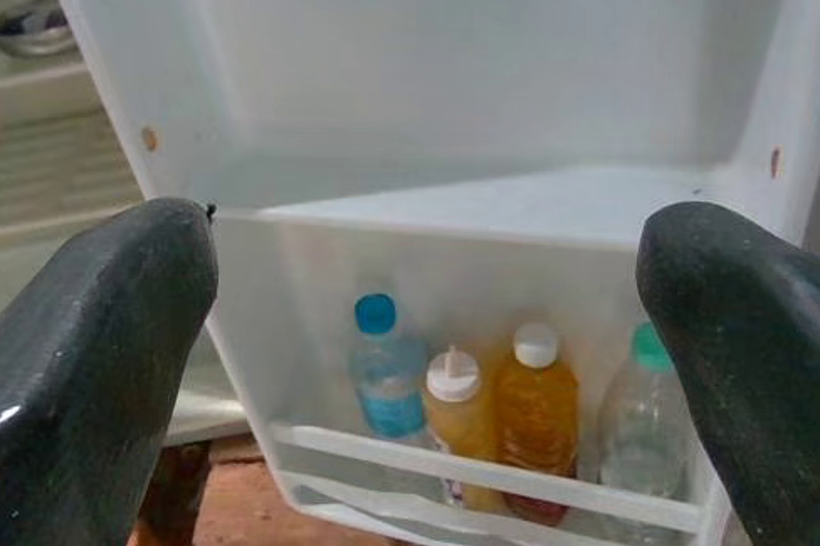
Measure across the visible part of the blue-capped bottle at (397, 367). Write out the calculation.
Real span ≈ 6.1 cm
Endpoints: (350, 366), (424, 368)
Span in the image = √((424 - 350)² + (368 - 366)²) = 74 px
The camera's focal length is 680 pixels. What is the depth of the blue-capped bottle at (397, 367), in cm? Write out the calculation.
Distance from the camera = focal length · real span / span in the image = 680 · 6.1 / 74 = 56.1 cm
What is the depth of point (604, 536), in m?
0.517
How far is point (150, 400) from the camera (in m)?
0.079
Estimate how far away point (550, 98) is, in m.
0.398
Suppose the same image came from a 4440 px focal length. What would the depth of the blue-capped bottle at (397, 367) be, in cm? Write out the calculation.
Distance from the camera = focal length · real span / span in the image = 4440 · 6.1 / 74 = 366.0 cm
